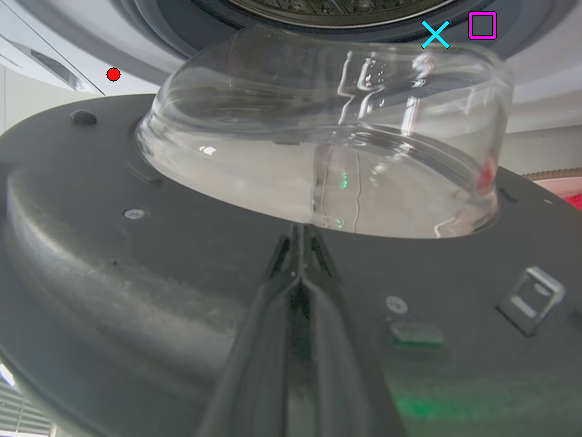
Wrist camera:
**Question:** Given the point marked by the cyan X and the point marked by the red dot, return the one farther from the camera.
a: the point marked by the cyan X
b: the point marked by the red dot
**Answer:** b

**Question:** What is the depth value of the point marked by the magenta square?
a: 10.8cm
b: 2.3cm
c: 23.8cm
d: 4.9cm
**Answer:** c

